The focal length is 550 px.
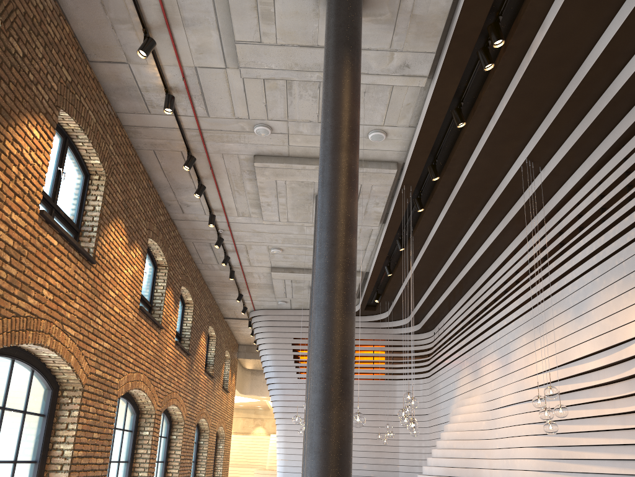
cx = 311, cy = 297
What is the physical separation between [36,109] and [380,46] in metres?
3.82

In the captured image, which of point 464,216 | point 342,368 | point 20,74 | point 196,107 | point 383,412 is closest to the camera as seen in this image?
point 342,368

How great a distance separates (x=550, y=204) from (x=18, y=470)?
8092mm

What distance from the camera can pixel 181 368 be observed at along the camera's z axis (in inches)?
512

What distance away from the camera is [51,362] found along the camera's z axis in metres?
6.76

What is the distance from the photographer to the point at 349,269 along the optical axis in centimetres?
468

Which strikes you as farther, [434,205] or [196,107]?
[434,205]

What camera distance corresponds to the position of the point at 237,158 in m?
9.03

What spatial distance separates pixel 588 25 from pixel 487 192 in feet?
11.7

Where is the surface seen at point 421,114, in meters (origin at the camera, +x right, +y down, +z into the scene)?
(1.54, -2.55, 7.63)

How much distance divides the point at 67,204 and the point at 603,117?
22.1ft

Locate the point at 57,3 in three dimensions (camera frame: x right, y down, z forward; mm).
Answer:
(-2808, -3259, 6063)

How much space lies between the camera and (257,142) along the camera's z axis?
28.0 ft

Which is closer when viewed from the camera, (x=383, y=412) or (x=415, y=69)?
(x=415, y=69)

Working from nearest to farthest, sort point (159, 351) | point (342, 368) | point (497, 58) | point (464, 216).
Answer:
point (342, 368), point (497, 58), point (464, 216), point (159, 351)

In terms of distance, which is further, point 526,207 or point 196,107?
point 526,207

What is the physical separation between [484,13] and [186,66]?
3608mm

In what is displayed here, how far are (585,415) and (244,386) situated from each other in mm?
23448

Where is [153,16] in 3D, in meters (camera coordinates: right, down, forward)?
(-1.78, -3.18, 6.18)

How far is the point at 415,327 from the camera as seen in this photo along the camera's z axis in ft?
55.2

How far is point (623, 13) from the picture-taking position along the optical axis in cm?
525

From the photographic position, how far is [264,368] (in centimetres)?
1793

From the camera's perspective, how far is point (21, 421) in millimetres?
6458
